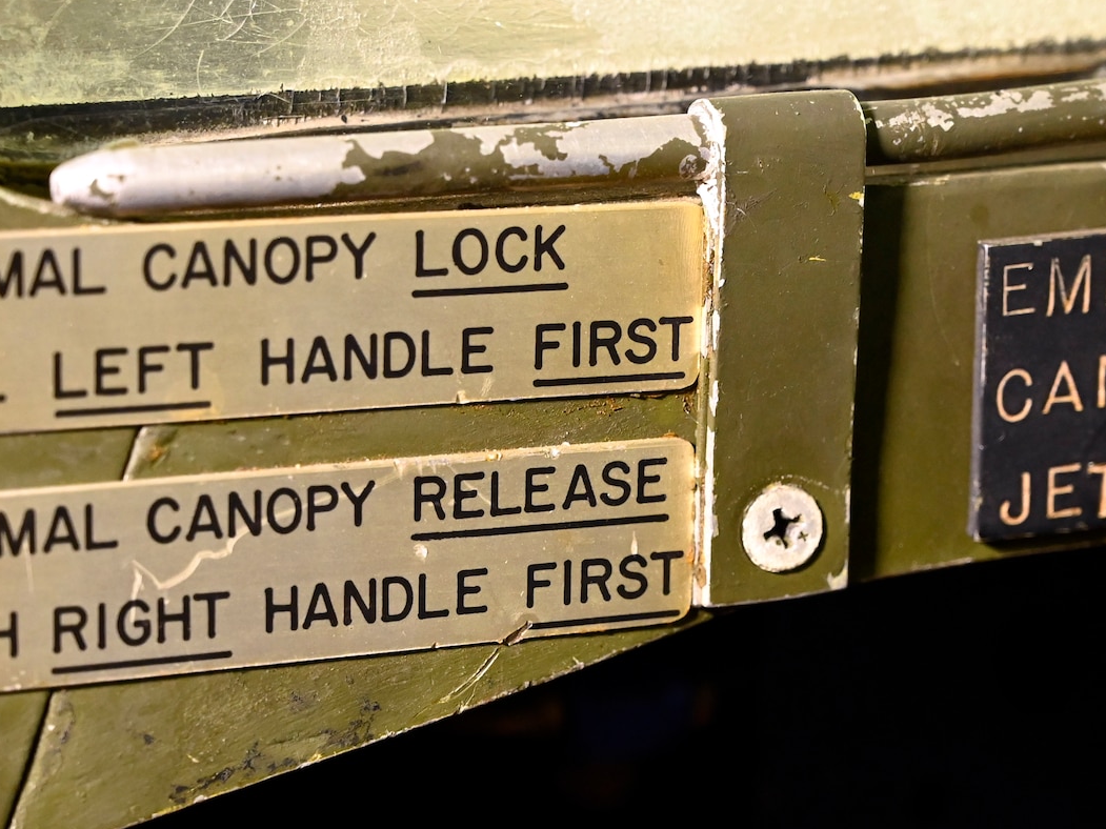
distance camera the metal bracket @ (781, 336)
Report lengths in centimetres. The distance from the camera to the metal bracket @ (781, 336) is 29.5 centimetres.
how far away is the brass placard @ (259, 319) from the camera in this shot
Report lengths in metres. From the lens, the brass placard @ (259, 319) is about 0.283 metres away.
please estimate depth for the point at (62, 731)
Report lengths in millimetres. The point at (62, 731) sits 287 millimetres from the camera.
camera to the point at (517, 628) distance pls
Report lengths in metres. The point at (517, 628) appears at a camera distance of 0.297 metres.
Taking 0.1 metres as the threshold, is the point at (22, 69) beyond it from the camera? yes
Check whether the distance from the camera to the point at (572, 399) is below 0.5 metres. yes
